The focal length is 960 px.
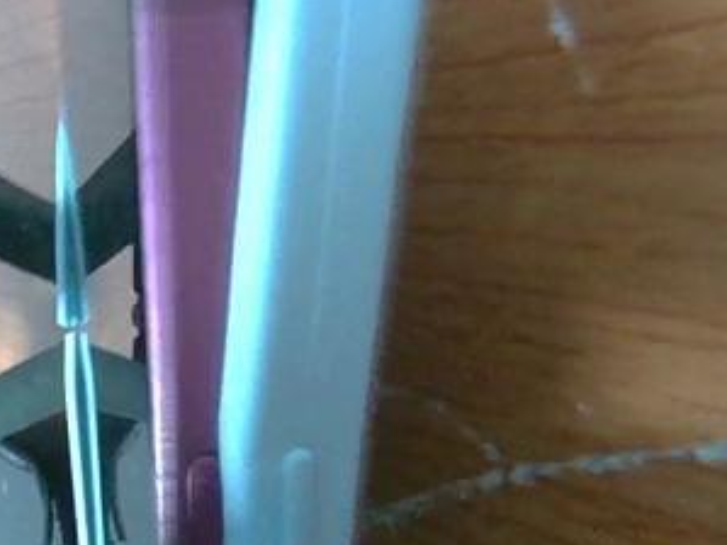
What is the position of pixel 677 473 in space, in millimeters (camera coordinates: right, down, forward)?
(25, 16, 82)

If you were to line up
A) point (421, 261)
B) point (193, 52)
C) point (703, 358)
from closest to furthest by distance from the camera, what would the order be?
point (193, 52)
point (703, 358)
point (421, 261)

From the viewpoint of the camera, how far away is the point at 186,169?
60 mm

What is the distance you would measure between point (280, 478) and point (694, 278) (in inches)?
1.47

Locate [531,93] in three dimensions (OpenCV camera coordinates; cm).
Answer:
(1.5, -1.6, 9.1)

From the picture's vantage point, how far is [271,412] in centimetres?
6.3

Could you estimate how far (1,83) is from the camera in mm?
196

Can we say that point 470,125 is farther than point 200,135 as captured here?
Yes

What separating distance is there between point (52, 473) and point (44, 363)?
24 millimetres

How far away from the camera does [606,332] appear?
0.086 meters

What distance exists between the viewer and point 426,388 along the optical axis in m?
0.104

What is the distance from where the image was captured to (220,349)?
64mm

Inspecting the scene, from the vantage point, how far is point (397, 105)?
6.2cm

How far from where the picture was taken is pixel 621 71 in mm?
84

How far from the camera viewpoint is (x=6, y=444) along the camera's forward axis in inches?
6.86

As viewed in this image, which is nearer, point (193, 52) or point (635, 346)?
point (193, 52)

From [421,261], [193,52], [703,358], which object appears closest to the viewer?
[193,52]

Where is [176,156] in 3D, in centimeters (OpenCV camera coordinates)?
(-1.2, -0.7, 6.0)

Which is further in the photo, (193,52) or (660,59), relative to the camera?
(660,59)

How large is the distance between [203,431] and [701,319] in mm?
41
